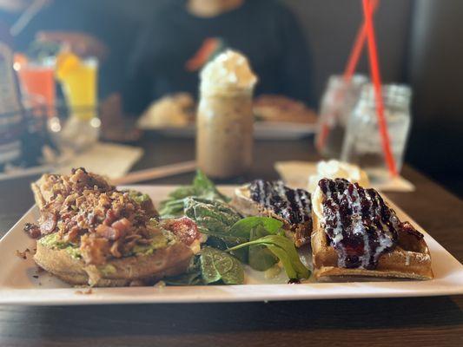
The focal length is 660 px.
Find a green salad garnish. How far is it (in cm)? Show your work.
Pixel: (229, 238)
Endpoints: (165, 200), (302, 278)
Size in the image = √((302 - 165)² + (278 - 200)²) = 158 px
True size ≈ 12.6 cm
Distance = focal length · true size / size in the image = 660 · 12.6 / 158 = 52.6 cm
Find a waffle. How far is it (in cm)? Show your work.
Pixel: (368, 259)
Endpoints: (313, 208), (433, 275)
Size in the image = √((433 - 313)² + (275 - 208)²) = 137 px
True size ≈ 10.4 cm
Distance = focal length · true size / size in the image = 660 · 10.4 / 137 = 50.1 cm
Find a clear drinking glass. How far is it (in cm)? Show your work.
Pixel: (369, 132)
Endpoints: (364, 169), (393, 84)
Size in the image = √((393 - 364)² + (169 - 84)²) = 90 px
True size ≈ 11.0 cm
Distance = focal length · true size / size in the image = 660 · 11.0 / 90 = 80.7 cm
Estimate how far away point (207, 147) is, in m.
0.759
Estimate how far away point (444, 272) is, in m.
0.501
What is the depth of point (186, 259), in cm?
48.8
